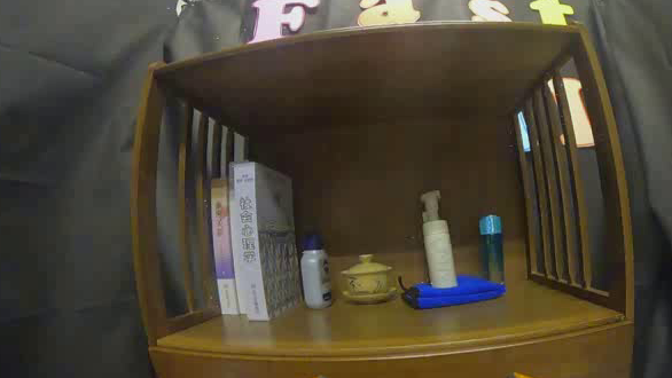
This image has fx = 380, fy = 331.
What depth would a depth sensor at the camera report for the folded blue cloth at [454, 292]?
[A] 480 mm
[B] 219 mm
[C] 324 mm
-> [A] 480 mm
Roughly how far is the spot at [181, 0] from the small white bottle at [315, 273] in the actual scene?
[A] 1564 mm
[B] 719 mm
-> [A] 1564 mm
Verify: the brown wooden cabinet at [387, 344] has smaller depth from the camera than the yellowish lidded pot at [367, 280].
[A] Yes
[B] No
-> [A] Yes
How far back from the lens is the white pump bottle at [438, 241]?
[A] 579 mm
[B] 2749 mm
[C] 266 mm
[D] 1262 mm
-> [A] 579 mm
